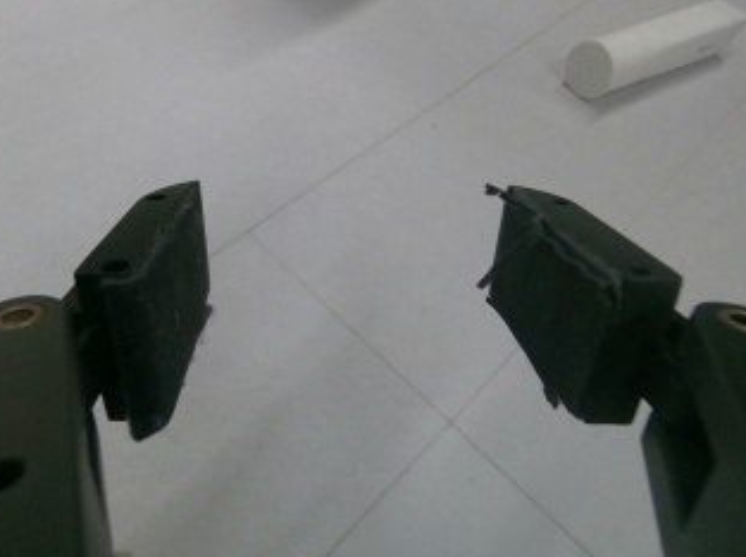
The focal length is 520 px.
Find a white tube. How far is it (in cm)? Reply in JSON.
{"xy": [651, 48], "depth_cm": 22.1}
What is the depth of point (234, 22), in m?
0.253
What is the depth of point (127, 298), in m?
0.076
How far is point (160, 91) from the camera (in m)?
0.223
